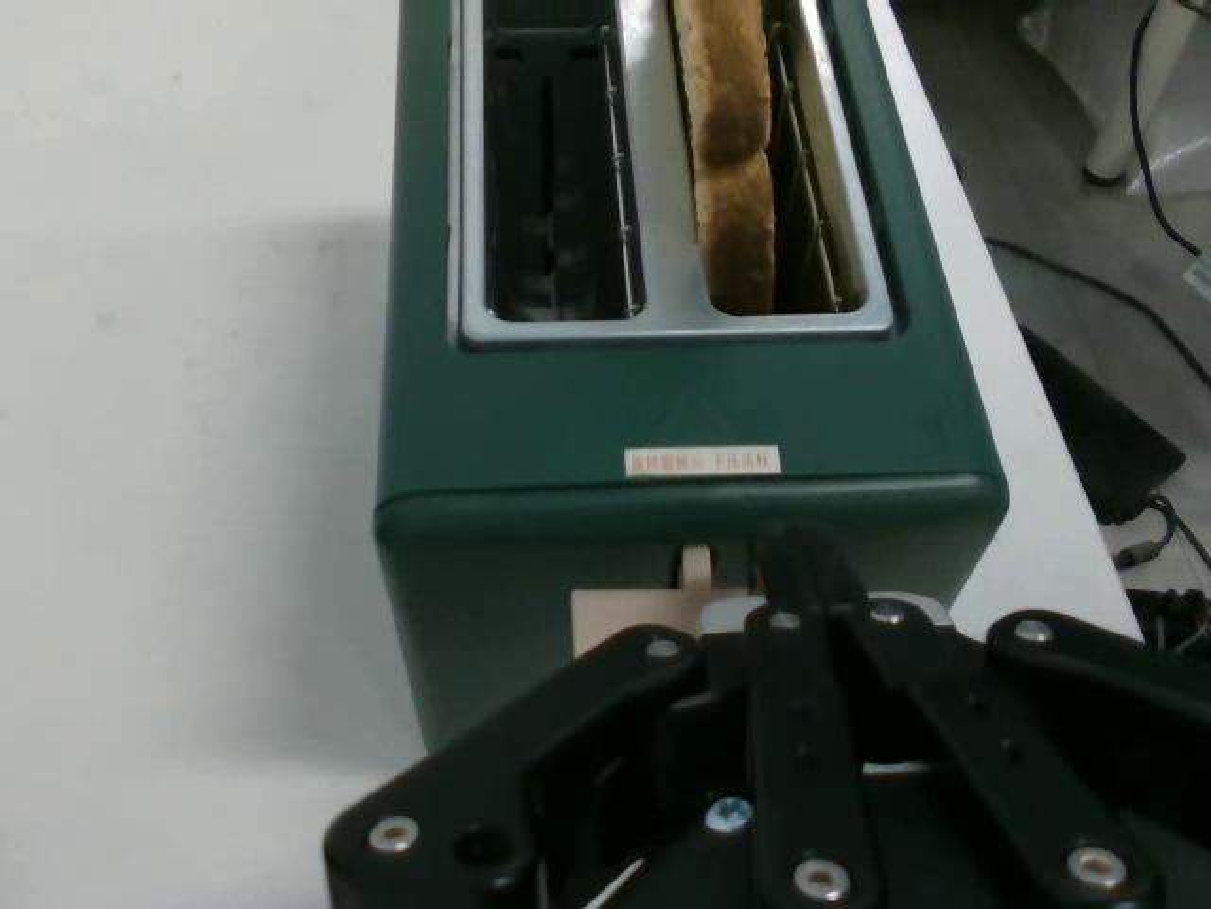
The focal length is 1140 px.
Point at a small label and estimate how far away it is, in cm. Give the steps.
Pixel: (716, 459)
Opposite edges: (626, 463), (778, 459)
Span in the image = sqrt((778 - 626)^2 + (463 - 459)^2) = 152 px
True span ≈ 3.0 cm
Distance = focal length * true span / span in the image = 1140 * 3.0 / 152 = 22.5 cm
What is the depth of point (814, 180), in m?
0.286
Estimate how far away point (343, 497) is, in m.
0.403
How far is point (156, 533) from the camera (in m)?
0.393
